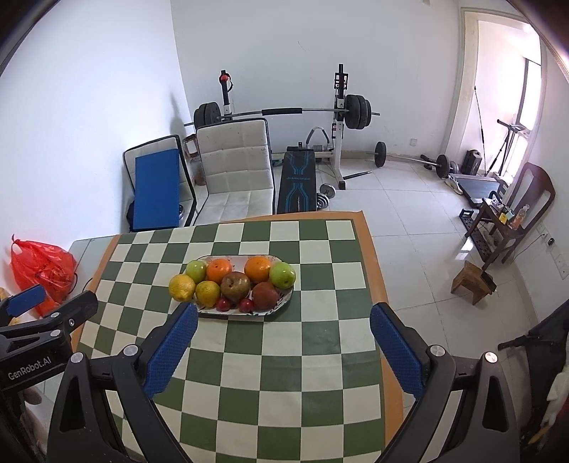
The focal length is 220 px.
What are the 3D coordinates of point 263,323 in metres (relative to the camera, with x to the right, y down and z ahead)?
(-0.041, 0.175, 0.446)

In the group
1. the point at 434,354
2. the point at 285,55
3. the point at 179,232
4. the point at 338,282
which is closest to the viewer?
the point at 434,354

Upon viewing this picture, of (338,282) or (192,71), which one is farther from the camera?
(192,71)

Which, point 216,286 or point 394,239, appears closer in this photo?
point 216,286

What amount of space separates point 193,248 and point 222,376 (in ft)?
1.202

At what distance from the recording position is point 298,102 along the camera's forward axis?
73.14 inches

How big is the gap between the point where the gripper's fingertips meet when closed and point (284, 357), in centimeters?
32.9

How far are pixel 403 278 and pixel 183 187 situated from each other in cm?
150.5

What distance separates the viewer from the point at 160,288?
0.511 metres

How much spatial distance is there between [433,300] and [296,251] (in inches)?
46.01

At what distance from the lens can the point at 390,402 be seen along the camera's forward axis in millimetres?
305

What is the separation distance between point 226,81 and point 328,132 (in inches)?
45.42

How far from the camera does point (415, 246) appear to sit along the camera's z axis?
1449mm

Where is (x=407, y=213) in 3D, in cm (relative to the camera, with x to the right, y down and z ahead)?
(109.2, -24.5, 168.8)

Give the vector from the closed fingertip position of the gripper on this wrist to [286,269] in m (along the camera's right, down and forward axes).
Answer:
(0.008, 0.021, 0.323)

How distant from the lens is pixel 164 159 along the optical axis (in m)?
1.018

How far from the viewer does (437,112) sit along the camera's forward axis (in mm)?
1749

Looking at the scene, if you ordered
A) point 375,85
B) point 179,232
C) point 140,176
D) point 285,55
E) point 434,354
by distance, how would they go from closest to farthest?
point 434,354
point 179,232
point 140,176
point 285,55
point 375,85

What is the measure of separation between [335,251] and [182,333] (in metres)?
0.502

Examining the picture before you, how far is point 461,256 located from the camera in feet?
4.415

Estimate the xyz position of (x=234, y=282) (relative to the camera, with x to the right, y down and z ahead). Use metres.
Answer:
(-0.100, 0.085, 0.445)

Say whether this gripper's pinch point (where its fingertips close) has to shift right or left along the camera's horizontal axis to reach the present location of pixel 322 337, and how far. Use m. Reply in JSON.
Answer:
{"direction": "right", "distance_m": 0.082}

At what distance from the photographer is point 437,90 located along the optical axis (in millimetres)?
1543

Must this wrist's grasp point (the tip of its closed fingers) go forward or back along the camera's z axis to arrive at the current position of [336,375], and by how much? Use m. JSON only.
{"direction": "forward", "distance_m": 0.232}

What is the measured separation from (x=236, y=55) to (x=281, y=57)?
42.1cm

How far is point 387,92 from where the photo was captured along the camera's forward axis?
5.553 feet
